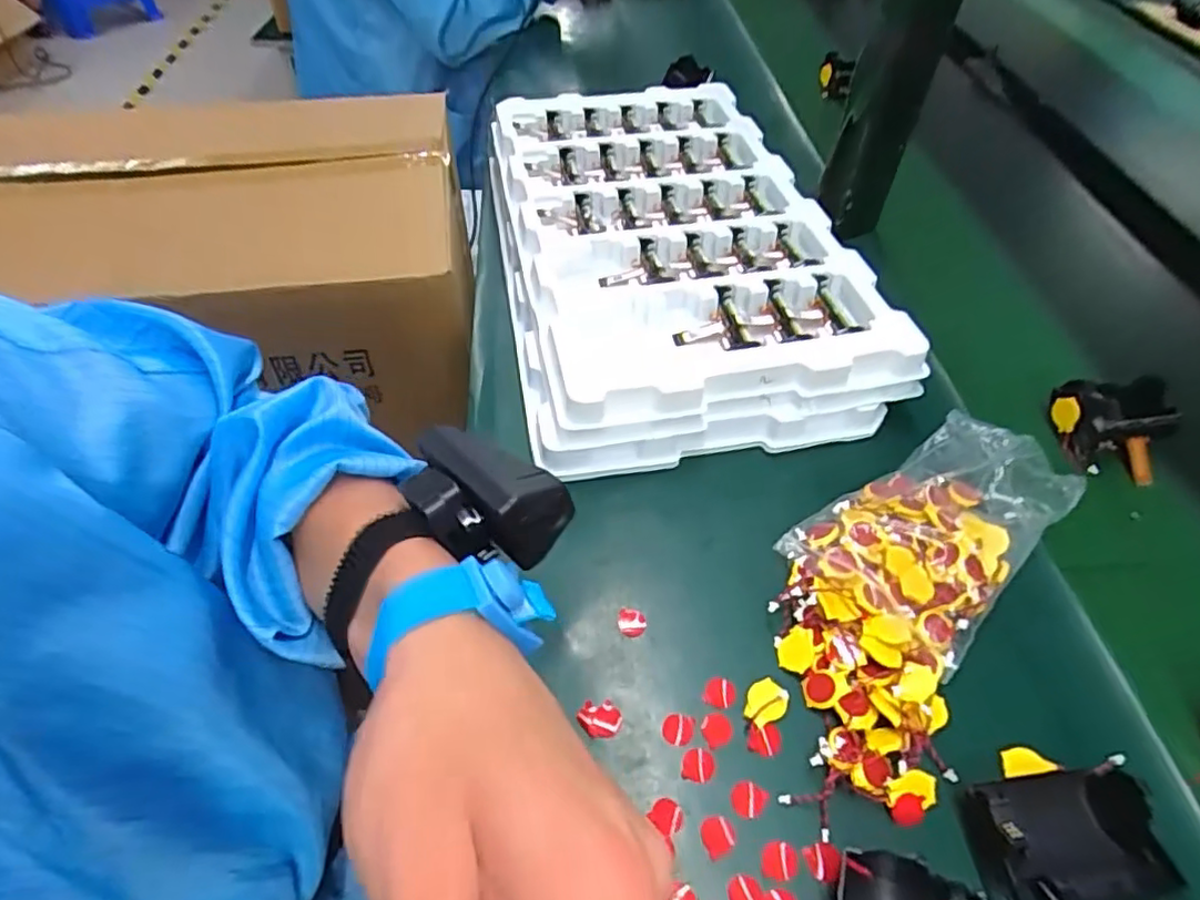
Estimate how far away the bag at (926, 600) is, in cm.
38.4
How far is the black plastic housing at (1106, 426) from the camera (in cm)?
47.4
